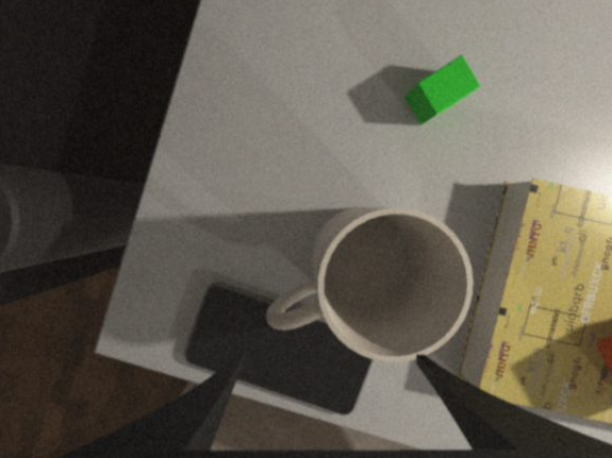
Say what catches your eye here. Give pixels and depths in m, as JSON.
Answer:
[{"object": "block", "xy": [442, 89], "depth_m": 0.259}, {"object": "phone", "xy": [275, 353], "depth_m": 0.295}, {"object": "book", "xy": [560, 300], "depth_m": 0.267}, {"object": "mug", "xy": [383, 284], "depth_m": 0.297}]

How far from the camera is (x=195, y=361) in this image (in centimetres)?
29.4

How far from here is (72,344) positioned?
100.6 cm

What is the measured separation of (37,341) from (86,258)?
73.5cm

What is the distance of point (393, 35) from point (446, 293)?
0.201m

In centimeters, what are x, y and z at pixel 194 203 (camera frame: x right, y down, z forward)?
(-8.7, -2.0, 29.5)

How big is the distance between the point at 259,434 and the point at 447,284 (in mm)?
769

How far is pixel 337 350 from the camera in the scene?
11.63 inches

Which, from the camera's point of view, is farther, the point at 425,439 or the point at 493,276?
the point at 425,439

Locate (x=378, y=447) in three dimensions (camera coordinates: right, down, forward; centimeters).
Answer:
(18.0, 54.4, 92.4)

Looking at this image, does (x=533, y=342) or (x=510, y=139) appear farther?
(x=510, y=139)

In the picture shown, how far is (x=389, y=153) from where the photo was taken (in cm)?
29.5

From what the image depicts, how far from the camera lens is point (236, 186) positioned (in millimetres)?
295

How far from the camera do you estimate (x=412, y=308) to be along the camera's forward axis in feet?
0.820

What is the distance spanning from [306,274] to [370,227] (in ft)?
0.209

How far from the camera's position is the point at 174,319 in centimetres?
30.0

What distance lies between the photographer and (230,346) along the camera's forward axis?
0.294 metres
